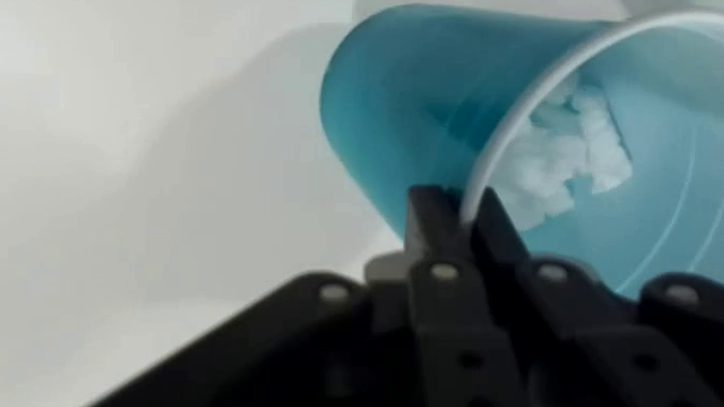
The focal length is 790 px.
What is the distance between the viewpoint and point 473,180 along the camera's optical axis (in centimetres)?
15.6

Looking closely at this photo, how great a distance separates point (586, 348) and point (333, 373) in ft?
0.123

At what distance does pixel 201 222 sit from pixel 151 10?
92 mm

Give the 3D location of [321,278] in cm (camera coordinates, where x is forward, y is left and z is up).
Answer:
(12.5, 0.7, -1.2)

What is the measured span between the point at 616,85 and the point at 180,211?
0.612 feet

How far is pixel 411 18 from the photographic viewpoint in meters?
0.234

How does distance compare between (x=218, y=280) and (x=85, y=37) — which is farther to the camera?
(x=218, y=280)

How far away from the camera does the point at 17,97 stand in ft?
0.966

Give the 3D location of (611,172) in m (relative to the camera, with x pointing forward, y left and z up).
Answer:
(0.221, -0.068, 0.009)

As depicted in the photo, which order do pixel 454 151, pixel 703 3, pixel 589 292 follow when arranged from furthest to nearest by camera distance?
pixel 703 3 > pixel 454 151 > pixel 589 292

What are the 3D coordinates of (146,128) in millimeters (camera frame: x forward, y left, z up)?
(309, 87, 30)

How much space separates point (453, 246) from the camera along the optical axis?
5.61 inches

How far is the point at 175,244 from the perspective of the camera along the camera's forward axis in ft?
1.093

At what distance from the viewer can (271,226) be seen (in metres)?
0.338

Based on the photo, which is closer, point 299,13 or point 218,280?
point 299,13

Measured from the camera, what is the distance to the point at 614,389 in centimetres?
9.7

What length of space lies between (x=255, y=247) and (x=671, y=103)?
0.190 m

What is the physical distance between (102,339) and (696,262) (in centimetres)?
24.8

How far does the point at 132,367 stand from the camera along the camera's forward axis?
35.6 centimetres

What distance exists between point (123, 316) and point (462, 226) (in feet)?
0.762

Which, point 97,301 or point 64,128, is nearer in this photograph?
point 64,128

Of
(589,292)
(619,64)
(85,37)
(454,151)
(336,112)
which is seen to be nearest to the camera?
(589,292)

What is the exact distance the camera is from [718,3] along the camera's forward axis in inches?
13.10
